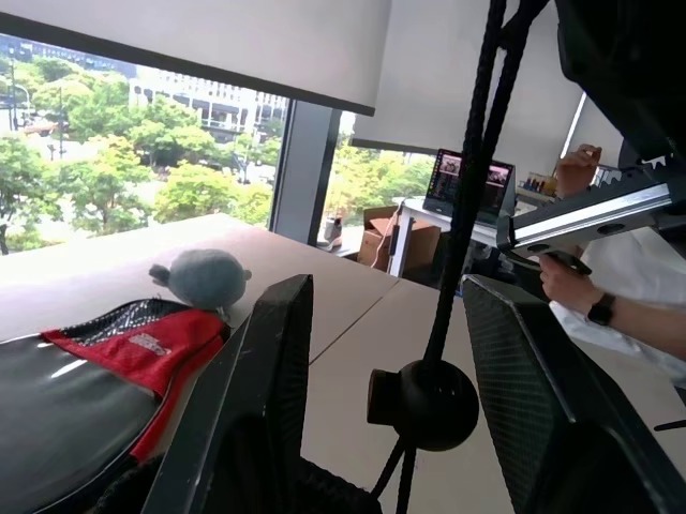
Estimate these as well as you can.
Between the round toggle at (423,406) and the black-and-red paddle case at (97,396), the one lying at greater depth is the black-and-red paddle case.
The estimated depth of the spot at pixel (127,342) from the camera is thirty-seven centimetres.
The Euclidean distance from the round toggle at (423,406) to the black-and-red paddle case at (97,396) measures thirty centimetres.
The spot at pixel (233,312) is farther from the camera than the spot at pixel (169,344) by eleven centimetres.
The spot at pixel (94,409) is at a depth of thirty centimetres.
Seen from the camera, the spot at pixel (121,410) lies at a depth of thirty centimetres.
